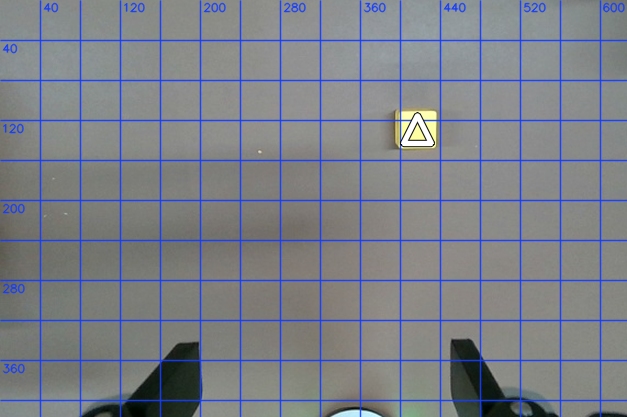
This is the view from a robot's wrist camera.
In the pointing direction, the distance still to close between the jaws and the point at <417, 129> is 16 inches.
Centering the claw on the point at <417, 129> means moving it 4 inches to the right and 4 inches up.
